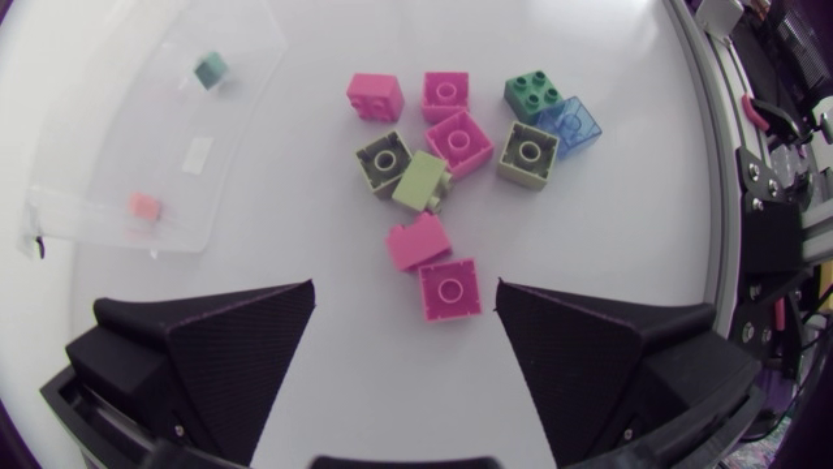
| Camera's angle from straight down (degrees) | 13° |
